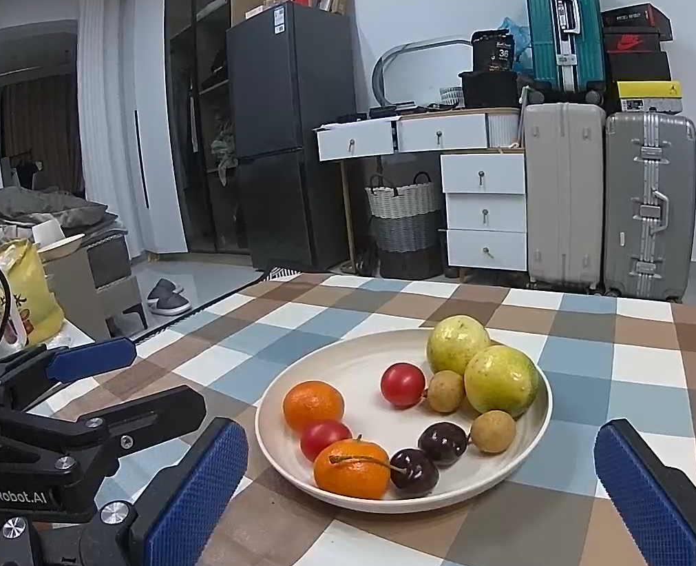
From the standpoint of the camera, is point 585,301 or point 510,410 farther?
point 585,301

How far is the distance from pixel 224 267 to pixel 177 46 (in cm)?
185.5

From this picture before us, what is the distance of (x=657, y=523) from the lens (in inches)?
2.26

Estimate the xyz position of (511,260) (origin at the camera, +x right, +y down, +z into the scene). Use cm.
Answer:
(74.6, -10.6, 183.1)

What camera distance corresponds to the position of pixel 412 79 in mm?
2214

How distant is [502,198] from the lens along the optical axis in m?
1.765

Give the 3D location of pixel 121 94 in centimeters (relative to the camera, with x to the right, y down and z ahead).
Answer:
(-221.7, -176.4, 330.7)

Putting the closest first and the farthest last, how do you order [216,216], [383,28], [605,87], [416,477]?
1. [416,477]
2. [605,87]
3. [383,28]
4. [216,216]

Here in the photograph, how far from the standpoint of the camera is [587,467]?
0.222 metres

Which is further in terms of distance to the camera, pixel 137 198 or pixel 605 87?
pixel 137 198

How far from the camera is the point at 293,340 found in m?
0.483

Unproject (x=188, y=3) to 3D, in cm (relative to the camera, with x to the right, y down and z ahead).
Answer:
(-136.0, -218.2, 264.4)

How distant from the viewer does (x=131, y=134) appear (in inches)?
132.98

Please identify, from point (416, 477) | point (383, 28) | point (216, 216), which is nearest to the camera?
point (416, 477)

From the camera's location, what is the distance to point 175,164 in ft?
10.340

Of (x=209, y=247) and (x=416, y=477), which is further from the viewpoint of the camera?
(x=209, y=247)

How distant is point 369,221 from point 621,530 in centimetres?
217.0

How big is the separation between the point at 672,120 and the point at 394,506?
65.61 inches

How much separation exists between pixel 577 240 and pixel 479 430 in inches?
64.36

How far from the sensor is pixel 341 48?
229.5 centimetres

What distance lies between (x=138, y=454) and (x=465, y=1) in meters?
2.455

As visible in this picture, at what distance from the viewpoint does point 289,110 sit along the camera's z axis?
2.174 m

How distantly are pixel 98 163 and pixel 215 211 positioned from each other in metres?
1.460
